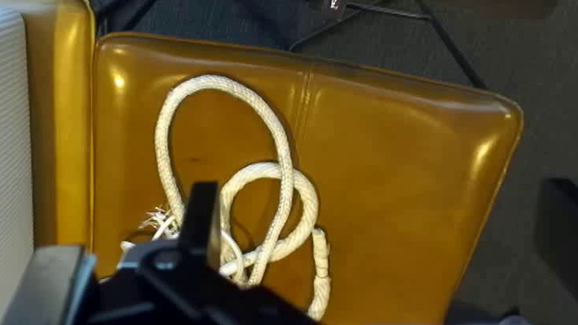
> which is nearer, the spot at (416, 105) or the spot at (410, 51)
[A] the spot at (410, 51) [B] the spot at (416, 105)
B
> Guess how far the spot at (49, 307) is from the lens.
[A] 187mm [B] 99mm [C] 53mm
B
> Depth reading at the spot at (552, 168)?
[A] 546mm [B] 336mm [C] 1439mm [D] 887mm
C
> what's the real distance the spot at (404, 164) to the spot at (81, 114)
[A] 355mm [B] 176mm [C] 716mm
A
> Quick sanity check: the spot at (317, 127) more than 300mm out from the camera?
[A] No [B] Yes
B
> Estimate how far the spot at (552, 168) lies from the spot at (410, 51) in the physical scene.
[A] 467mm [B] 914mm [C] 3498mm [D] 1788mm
A
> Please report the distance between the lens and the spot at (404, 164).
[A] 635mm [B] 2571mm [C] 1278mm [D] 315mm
A
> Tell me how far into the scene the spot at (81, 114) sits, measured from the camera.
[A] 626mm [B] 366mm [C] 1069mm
A
